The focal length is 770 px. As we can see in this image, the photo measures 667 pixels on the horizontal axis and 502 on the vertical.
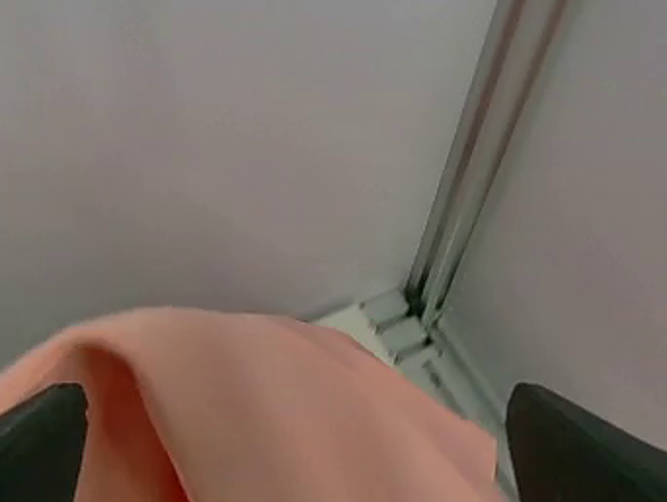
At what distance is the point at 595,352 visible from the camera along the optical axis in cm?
49.3

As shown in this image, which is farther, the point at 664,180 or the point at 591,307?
the point at 591,307

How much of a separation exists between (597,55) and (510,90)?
0.206ft

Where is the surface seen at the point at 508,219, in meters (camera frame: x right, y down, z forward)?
(0.118, -0.021, 0.526)

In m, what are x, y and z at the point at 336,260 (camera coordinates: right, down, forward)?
(0.002, 0.008, 0.564)

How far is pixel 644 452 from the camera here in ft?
0.348

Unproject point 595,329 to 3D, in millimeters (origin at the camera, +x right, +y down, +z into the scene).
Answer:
(165, 50, 485)

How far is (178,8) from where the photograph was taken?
320 mm

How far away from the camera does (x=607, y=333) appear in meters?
0.476

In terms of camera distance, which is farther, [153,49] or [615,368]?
[615,368]

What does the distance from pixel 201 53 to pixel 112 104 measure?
0.046 m

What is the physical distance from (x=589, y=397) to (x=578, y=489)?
431mm

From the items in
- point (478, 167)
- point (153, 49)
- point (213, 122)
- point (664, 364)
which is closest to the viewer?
point (153, 49)

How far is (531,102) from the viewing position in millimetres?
461

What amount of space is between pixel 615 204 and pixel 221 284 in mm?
247

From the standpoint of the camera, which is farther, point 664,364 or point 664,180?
point 664,364

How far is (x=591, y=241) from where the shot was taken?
18.08 inches

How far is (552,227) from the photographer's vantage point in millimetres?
486

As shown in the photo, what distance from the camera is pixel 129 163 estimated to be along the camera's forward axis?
0.375 m

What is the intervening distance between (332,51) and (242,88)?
4.9 centimetres

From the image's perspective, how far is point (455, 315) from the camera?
640 millimetres

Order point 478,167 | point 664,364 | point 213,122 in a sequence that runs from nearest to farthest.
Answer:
point 213,122 < point 664,364 < point 478,167

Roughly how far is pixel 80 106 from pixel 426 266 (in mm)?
353
